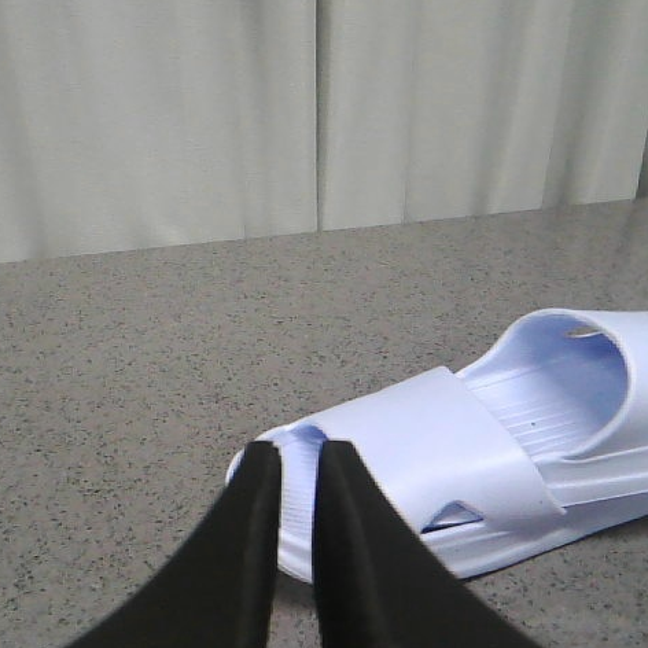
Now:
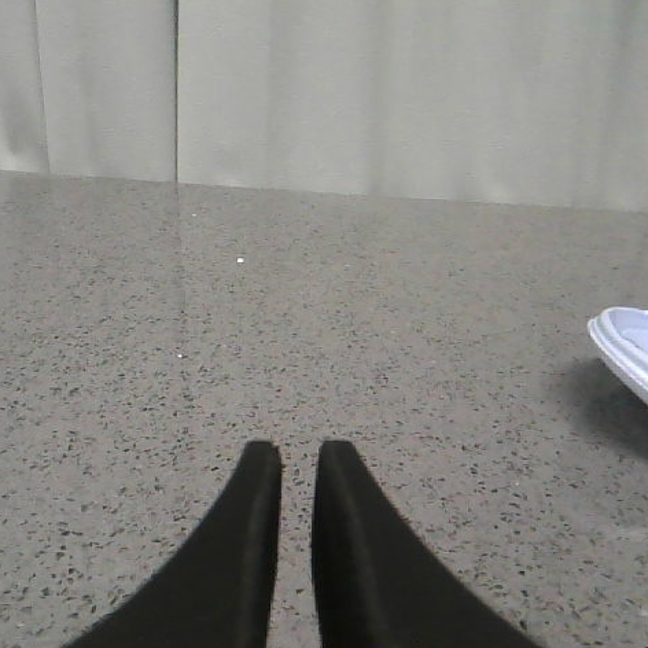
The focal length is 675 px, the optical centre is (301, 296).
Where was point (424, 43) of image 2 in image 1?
[56, 93]
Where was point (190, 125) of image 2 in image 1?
out of view
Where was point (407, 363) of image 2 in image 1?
[60, 540]
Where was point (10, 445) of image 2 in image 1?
out of view
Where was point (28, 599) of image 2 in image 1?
out of view
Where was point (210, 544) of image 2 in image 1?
on the gripper
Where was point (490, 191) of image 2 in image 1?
[164, 234]
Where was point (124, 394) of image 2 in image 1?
out of view
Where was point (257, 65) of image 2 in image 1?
out of view
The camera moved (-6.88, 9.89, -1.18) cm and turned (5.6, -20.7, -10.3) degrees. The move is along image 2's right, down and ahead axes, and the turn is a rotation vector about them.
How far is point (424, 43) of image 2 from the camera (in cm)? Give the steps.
Match in image 1: (56, 93)
Lens distortion: small
Without the rotation = (56, 93) rotated by (-5.6, 20.7, 10.3) degrees = (342, 156)
Disparity in y = 156 - 43 = 113 px
Pixels from centre = 156 - 296 = -140 px
Depth = (focal length * move down - pixels from centre * move ahead) / disparity = (675 * 9.89 - (-140) * (-1.18)) / 113 = (6675.75 - 165.2) / 113 = 6510.55 / 113 = 57.6 cm
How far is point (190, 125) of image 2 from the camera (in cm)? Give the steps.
Match in image 1: out of view, so can't triangulate
Estimated depth ≈ 60.4 cm
